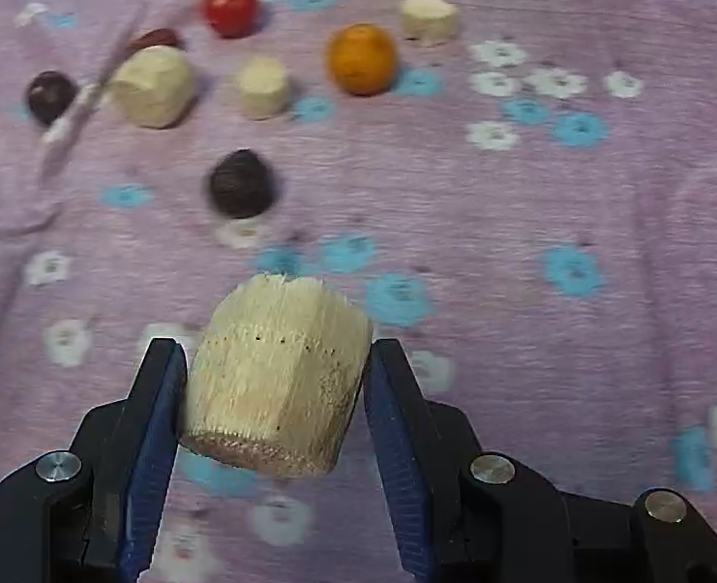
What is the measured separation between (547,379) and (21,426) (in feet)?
0.571

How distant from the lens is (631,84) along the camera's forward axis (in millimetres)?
253

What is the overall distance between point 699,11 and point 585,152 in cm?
16.3

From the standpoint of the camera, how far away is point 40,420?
0.586 ft

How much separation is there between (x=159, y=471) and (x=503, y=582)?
2.25 inches

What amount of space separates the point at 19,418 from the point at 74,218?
89 mm

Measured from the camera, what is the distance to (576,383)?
18.1cm

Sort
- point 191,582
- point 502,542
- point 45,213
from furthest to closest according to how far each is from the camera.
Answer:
point 45,213, point 191,582, point 502,542

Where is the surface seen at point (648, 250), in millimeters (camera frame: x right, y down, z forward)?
(110, -12, 205)

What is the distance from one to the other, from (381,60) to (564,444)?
16.9cm

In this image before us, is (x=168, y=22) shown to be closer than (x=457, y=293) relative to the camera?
No

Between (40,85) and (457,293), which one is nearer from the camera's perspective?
(457,293)

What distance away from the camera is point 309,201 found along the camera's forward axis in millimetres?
225

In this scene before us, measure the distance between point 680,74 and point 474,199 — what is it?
145 millimetres

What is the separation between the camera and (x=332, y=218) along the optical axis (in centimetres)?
22.1

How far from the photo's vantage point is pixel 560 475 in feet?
0.543

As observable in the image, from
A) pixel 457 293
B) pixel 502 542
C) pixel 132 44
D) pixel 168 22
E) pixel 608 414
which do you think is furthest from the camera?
pixel 168 22

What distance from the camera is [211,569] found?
15.4 cm

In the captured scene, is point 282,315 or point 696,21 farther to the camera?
point 696,21

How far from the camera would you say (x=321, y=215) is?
0.221 metres

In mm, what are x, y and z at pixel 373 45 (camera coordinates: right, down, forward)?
(9, -104, 238)

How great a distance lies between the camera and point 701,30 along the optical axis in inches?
10.88

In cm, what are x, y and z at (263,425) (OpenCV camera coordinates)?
(-1.6, 2.4, 10.3)
